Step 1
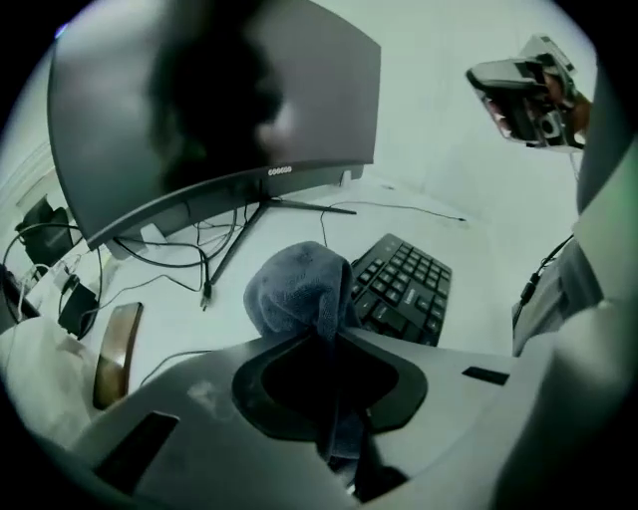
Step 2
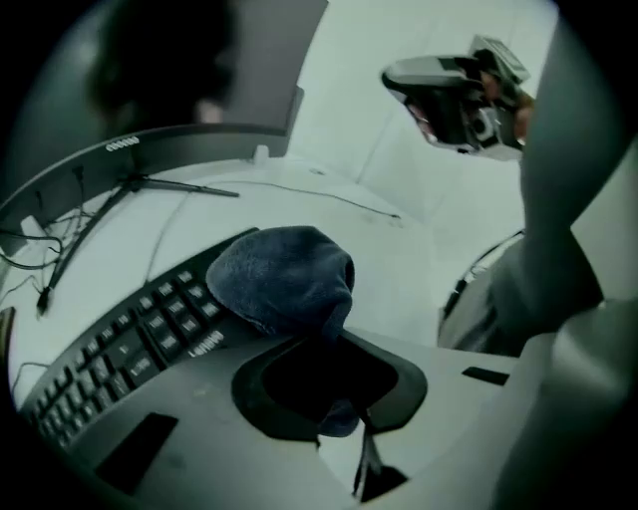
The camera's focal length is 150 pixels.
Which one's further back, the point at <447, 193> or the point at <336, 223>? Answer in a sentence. Between the point at <447, 193> and the point at <336, 223>, the one lying at greater depth is the point at <447, 193>.
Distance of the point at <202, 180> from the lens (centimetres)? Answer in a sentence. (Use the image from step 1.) The estimated depth of the point at <202, 180> from the camera is 15.5 cm.
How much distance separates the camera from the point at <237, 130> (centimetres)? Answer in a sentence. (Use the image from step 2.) The camera is separated from the point at <237, 130> by 20.3 cm.
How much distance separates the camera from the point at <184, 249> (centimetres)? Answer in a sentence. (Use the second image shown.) The estimated depth of the point at <184, 249> from the camera is 13.8 cm.
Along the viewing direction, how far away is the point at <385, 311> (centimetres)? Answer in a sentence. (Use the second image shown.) Relative to the camera, the point at <385, 311> sits at a depth of 16.9 cm.
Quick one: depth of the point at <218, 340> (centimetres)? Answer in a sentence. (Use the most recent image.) The camera sees the point at <218, 340> at a depth of 8.6 cm.
